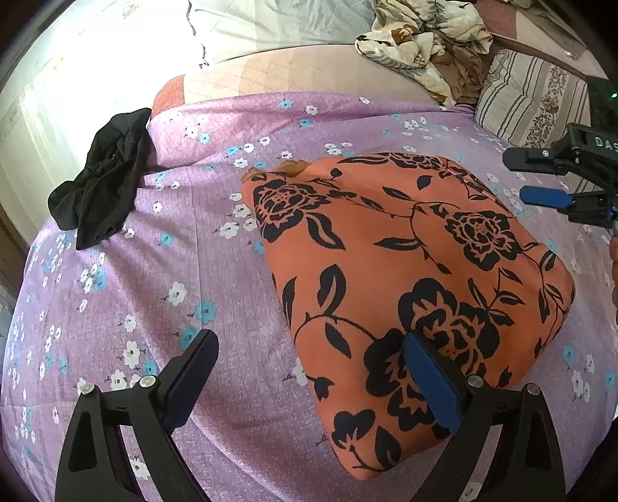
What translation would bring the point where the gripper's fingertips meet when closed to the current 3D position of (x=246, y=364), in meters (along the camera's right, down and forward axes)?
(-0.044, 0.037, 0.025)

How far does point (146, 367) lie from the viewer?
0.500 ft

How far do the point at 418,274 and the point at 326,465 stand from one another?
12.8 centimetres

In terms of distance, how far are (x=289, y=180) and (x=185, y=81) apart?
1.397ft

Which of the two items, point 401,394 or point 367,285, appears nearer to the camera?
point 401,394

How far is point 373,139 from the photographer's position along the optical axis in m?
0.361

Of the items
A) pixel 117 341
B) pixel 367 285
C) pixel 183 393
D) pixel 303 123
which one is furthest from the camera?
pixel 303 123

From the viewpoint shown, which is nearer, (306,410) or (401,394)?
(401,394)

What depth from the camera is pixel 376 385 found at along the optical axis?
3.84 inches

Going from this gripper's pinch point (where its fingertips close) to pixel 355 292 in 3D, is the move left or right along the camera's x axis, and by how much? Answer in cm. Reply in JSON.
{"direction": "right", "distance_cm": 2.5}

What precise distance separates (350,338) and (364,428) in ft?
0.151

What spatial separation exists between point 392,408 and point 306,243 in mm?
105

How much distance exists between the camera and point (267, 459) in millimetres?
109

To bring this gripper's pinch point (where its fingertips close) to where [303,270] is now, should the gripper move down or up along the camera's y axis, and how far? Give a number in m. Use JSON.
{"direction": "up", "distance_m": 0.031}

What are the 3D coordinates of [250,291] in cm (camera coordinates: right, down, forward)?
(-4.9, 2.3, 19.5)

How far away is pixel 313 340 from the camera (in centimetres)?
12.0

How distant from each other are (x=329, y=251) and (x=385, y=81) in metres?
0.515

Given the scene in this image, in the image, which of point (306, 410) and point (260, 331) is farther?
point (260, 331)

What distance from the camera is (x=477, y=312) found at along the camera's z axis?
10.5 cm

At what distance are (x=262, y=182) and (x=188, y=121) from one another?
312mm

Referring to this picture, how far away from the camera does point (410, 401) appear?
0.291ft

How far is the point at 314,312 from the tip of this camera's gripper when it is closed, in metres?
0.011

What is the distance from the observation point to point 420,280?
0.392ft

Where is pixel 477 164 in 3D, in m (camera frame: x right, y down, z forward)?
(0.288, -0.171, 0.302)

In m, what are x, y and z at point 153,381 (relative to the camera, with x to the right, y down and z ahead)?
(-0.055, 0.041, 0.063)

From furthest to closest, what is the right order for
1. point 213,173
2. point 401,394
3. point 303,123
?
point 303,123
point 213,173
point 401,394

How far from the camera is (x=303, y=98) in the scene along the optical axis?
0.378 m
